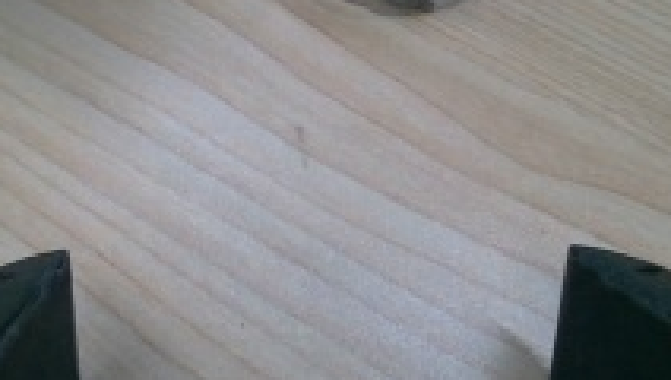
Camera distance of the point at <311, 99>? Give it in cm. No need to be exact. About 13 centimetres from the camera.
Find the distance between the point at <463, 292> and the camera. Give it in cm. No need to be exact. Somewhere near 11 centimetres.
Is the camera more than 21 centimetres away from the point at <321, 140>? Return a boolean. false
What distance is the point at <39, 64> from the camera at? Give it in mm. 133 millimetres from the camera.
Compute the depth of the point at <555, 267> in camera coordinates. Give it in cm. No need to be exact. Looks like 12 centimetres.
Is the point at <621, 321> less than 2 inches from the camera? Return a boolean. false
